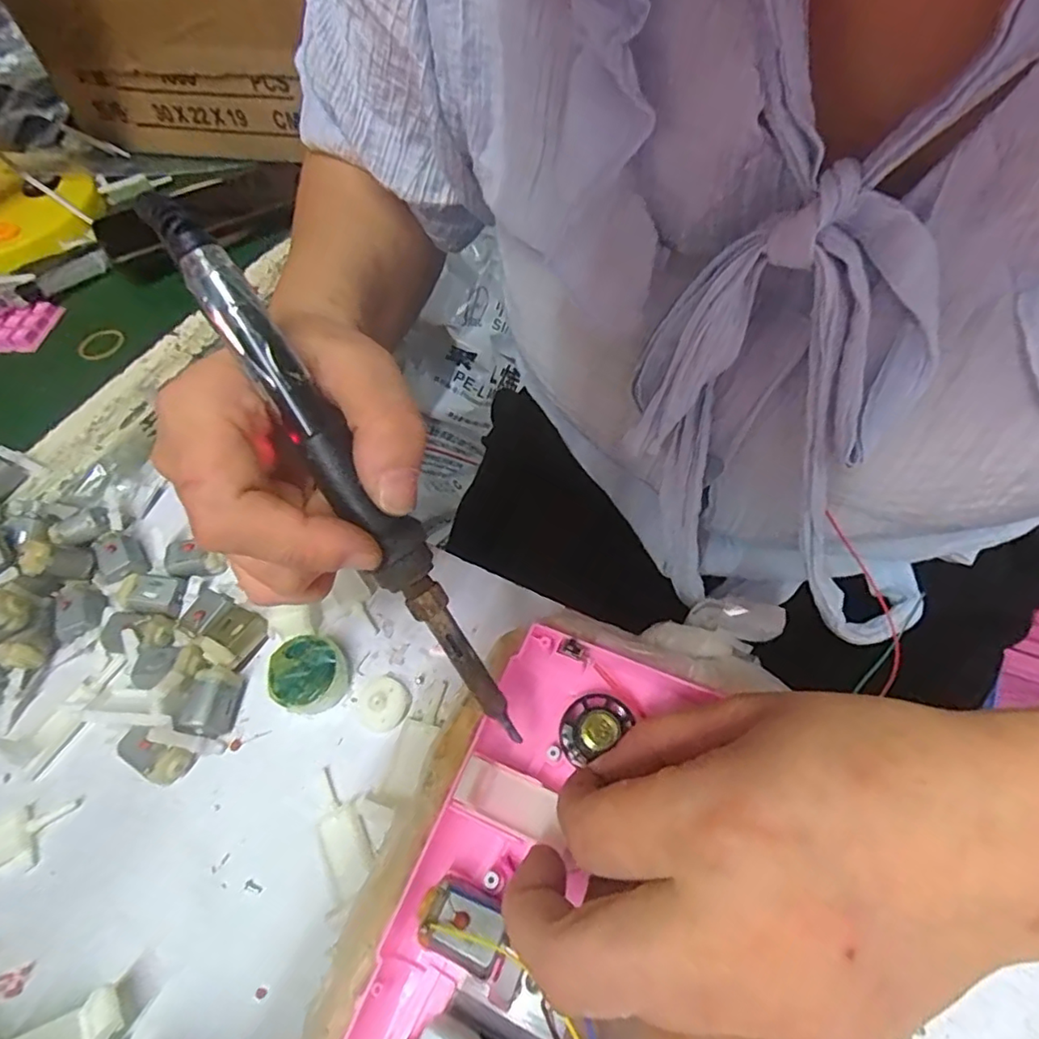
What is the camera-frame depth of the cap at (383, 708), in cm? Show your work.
Opposite edges: (383, 675), (383, 733)
Physical size parallel to the image plane ~ 2.6 cm
Apparent size = 733 - 675 = 58 px
Focal length ~ 590 px
Distance = focal length * physical size / apparent size = 590 * 2.6 / 58 = 26.4 cm
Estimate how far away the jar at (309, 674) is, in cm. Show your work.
Opposite edges: (267, 674), (351, 674)
Physical size parallel to the image plane ~ 3.8 cm
Apparent size = 351 - 267 = 84 px
Distance = focal length * physical size / apparent size = 590 * 3.8 / 84 = 26.7 cm
